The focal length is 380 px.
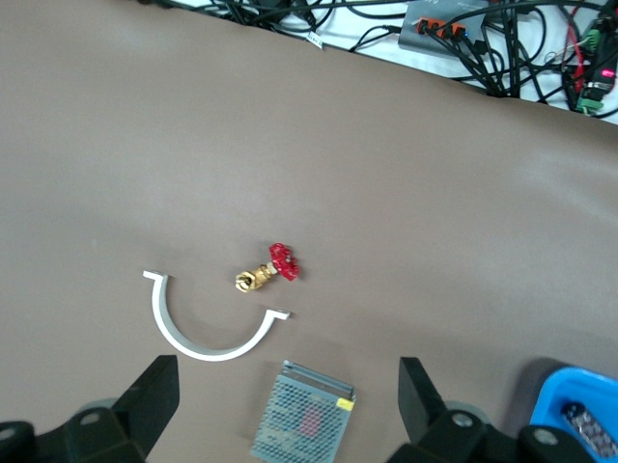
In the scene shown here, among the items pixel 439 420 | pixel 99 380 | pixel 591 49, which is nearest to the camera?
pixel 439 420

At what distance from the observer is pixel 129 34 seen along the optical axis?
514 millimetres

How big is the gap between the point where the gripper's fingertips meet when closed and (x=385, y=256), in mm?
342

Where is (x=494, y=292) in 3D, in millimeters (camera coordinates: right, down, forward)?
(234, 73, 477)

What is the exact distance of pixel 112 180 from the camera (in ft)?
1.693

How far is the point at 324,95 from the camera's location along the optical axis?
49.4 centimetres

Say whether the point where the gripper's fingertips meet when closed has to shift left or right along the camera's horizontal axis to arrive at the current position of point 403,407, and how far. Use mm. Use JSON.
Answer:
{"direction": "right", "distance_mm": 45}

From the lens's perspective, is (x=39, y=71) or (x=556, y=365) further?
(x=39, y=71)

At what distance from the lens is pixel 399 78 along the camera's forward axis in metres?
0.487

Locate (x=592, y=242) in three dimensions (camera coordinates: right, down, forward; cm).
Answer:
(35.3, 0.9, 46.7)

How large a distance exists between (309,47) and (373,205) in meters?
0.228

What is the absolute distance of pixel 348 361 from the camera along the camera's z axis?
0.492m

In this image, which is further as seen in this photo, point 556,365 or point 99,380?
point 99,380

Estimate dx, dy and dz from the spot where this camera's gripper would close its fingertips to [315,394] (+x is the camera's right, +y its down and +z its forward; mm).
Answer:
(14, 133, 296)

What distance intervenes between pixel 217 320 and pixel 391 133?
34.0 centimetres

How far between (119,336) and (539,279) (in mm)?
564

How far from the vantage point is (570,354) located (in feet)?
1.539

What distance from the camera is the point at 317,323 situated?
495 mm

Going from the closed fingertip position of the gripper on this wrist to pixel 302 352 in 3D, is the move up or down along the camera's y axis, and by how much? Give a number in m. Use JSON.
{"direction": "down", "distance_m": 0.093}

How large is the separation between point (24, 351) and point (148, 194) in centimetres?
28.8

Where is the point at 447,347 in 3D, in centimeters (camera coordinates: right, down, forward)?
(17.5, 14.5, 48.1)

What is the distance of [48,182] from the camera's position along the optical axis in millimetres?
523

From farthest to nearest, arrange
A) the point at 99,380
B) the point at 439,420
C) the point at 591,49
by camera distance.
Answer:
the point at 99,380 → the point at 591,49 → the point at 439,420

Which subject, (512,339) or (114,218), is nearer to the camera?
(512,339)

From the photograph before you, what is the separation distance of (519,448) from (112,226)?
1.766 ft

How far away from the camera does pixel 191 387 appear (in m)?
0.508

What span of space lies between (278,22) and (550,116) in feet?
1.238
